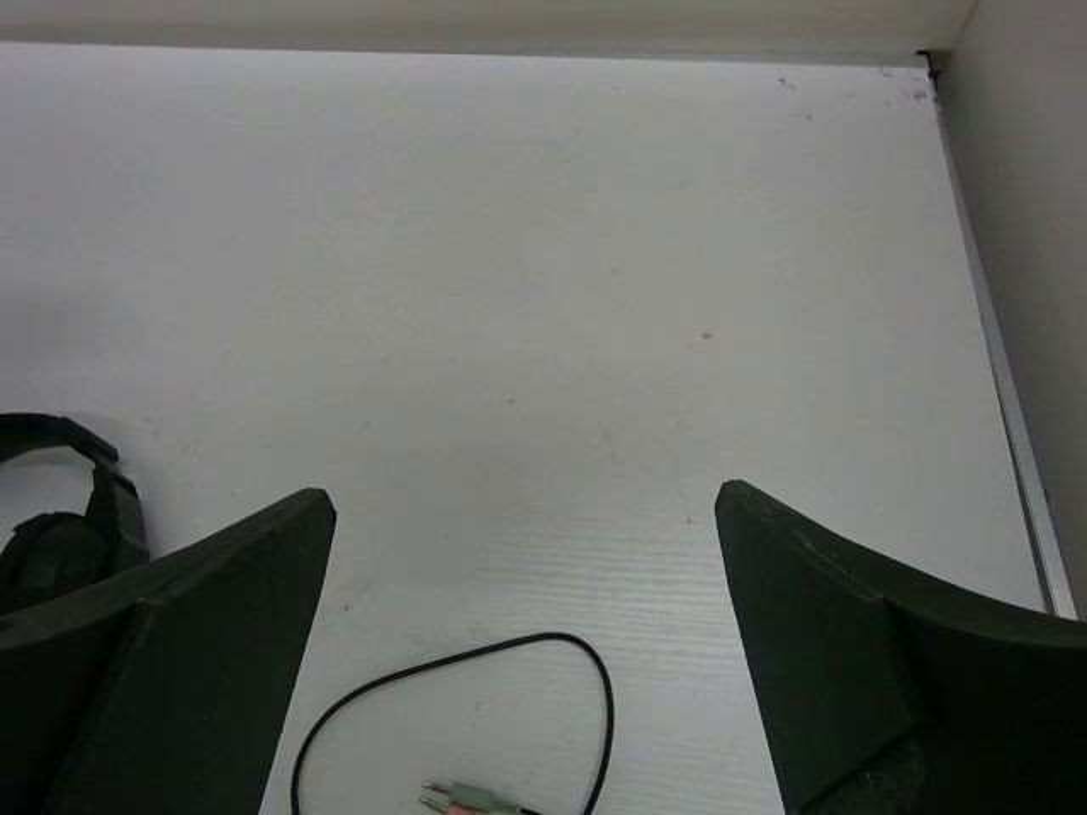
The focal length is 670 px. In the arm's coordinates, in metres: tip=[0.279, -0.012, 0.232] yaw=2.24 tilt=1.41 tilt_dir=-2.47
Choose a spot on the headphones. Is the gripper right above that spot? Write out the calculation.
Headphones: at (58, 552)
Spot straight below the gripper: (560, 668)
Offset right in the picture: about -0.232 m
Offset up in the picture: about 0.045 m
Picture right, in the arm's axes = (cos(yaw), sin(yaw)) = (cos(2.24), sin(2.24)) = (-0.620, 0.784)
Picture up, in the arm's axes = (-sin(yaw), cos(yaw)) = (-0.784, -0.620)
Move = offset right * picture right + offset up * picture up = -0.232 * (-0.620, 0.784) + 0.045 * (-0.784, -0.620) = (0.109, -0.210) m
Goal = tip + move = (0.279, -0.012) + (0.109, -0.210) = (0.388, -0.222) m
Distance to move = sqrt(0.109^2 + (-0.210)^2) = 0.237 m
Lined up (within 0.02 m)? 0.237 >= 0.02, so no
